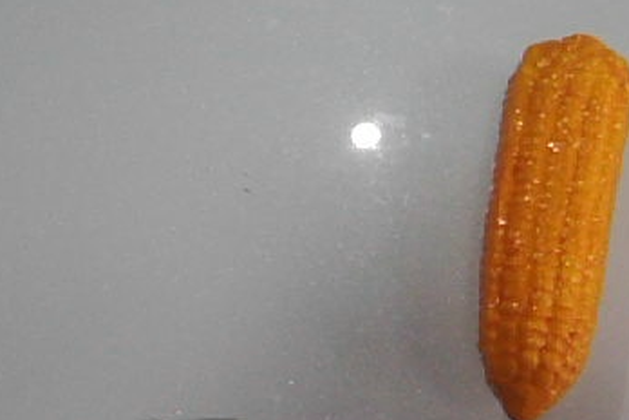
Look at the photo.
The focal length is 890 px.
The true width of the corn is 4.0 cm.
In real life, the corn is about 13.5 cm long.
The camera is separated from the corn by 30.0 cm.
